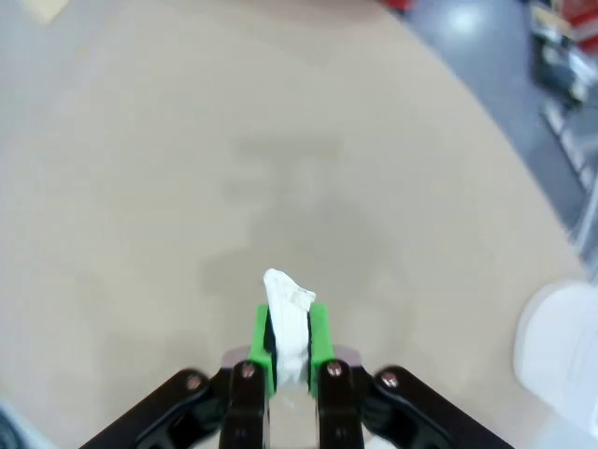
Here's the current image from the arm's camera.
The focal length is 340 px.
Depth of the tan table at (188, 187) from the viewer?
A. 12.0 centimetres
B. 26.0 centimetres
C. 56.5 centimetres
D. 122.8 centimetres
=> B
Estimate the depth separation of the spot at pixel (490, 107) relative to the spot at pixel (412, 139).
A. 143.4 centimetres
B. 90.9 centimetres
=> B
How far from the camera would you say the spot at pixel (572, 85) is?
A. 111.9 centimetres
B. 244.9 centimetres
C. 51.2 centimetres
=> A
Camera-to-spot at pixel (448, 296) range?
A. 40.9 centimetres
B. 29.1 centimetres
=> B
Range to the spot at pixel (171, 28)?
A. 24.2 centimetres
B. 12.1 centimetres
=> A
Guess how far the spot at pixel (134, 256) is from the lens.
A. 13.8 centimetres
B. 26.2 centimetres
=> B
